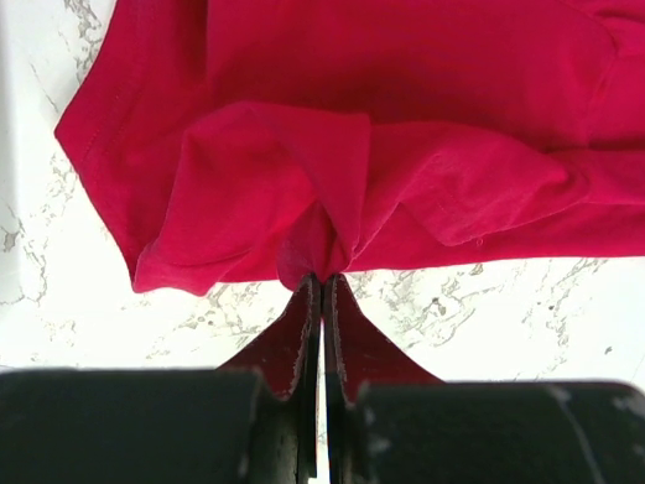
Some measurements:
Along the camera's viewing axis, the spot at (497, 238) is 9.7 in out.
Measured point to point, the spot at (260, 250) and the spot at (414, 19) are 4.8 in apart.
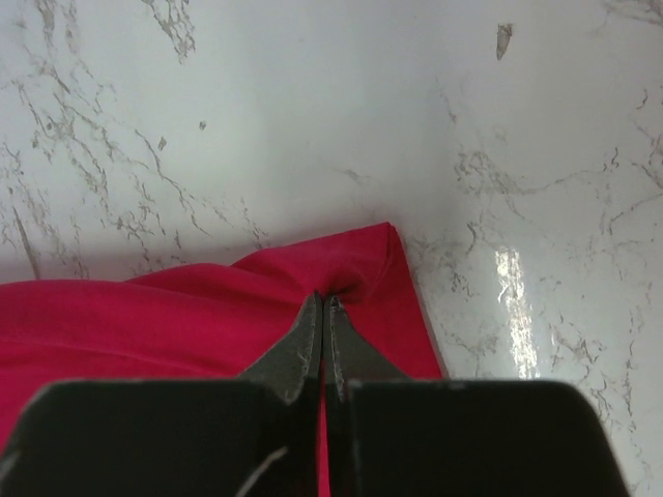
Along the camera's viewing axis, the spot at (208, 186) is 8.3 in out.
Measured point to point, the spot at (208, 186) and the spot at (90, 62) are 3.8 in apart.
